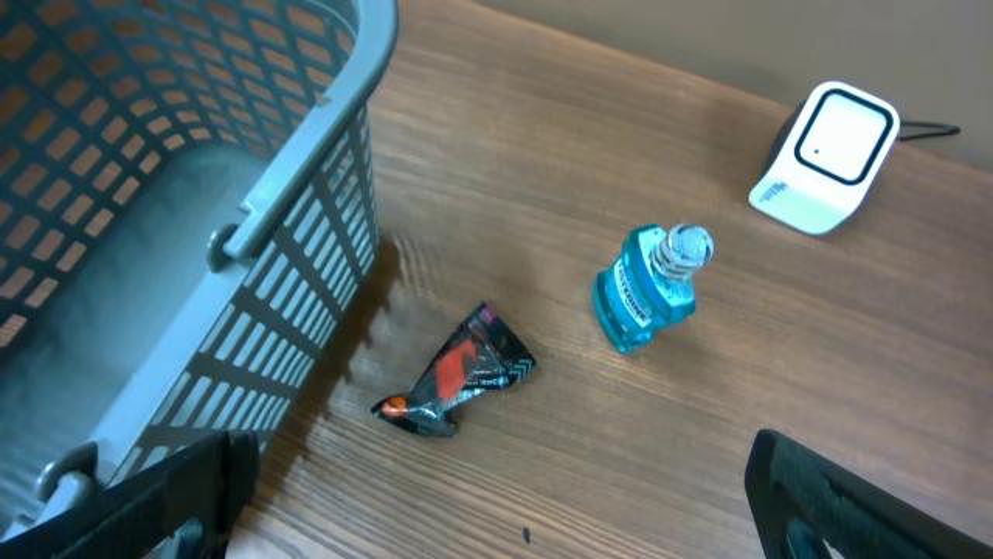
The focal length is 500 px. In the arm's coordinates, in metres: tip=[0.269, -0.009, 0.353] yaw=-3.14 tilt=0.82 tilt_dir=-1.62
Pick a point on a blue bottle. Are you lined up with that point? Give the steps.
Blue bottle: at (643, 288)
Going straight down, the gripper lands at: (471, 469)
Gap right in the picture ≈ 0.122 m
Gap up in the picture ≈ 0.129 m
Picture right, in the arm's axes = (cos(yaw), sin(yaw)) = (cos(-3.14), sin(-3.14)) = (-1.000, -0.002)
Picture up, in the arm's axes = (-sin(yaw), cos(yaw)) = (0.002, -1.000)
Move = gap right · picture right + gap up · picture up = 0.122 · (-1.000, -0.002) + 0.129 · (0.002, -1.000) = (-0.122, -0.129) m
Goal = tip + move = (0.269, -0.009) + (-0.122, -0.129) = (0.147, -0.138) m
Length of the move = √((-0.122)² + (-0.129)²) = 0.178 m
Lined up (within 0.02 m)? 0.178 ≥ 0.02, so no
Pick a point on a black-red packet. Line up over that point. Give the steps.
Black-red packet: at (484, 359)
Going straight down, the gripper lands at: (471, 469)
Gap right in the picture ≈ 0.009 m
Gap up in the picture ≈ 0.094 m
Picture right, in the arm's axes = (cos(yaw), sin(yaw)) = (cos(-3.14), sin(-3.14)) = (-1.000, -0.002)
Picture up, in the arm's axes = (-sin(yaw), cos(yaw)) = (0.002, -1.000)
Move = gap right · picture right + gap up · picture up = 0.009 · (-1.000, -0.002) + 0.094 · (0.002, -1.000) = (-0.009, -0.094) m
Goal = tip + move = (0.269, -0.009) + (-0.009, -0.094) = (0.260, -0.103) m
Length of the move = √((-0.009)² + (-0.094)²) = 0.094 m
Lined up before moving (within 0.02 m)? 0.094 ≥ 0.02, so no
